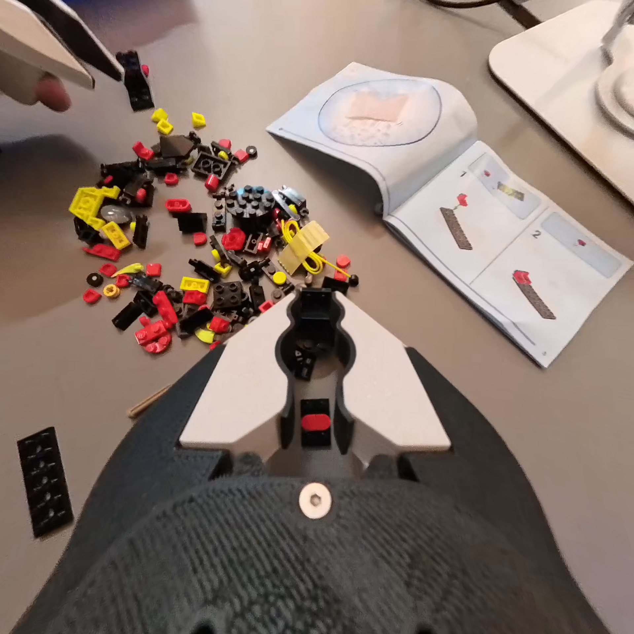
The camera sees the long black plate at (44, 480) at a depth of 13.5 cm.
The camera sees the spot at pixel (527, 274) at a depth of 17.5 cm.
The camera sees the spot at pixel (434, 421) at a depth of 6.9 cm.
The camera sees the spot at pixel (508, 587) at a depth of 4.0 cm.
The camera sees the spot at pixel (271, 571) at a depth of 4.1 cm.
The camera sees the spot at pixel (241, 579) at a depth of 4.1 cm.
